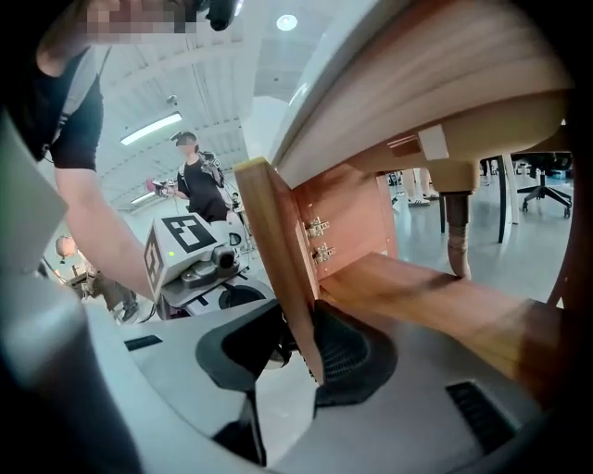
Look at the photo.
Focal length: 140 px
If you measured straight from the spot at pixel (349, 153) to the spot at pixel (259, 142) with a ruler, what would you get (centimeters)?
341.5
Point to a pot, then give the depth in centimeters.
no pot in view
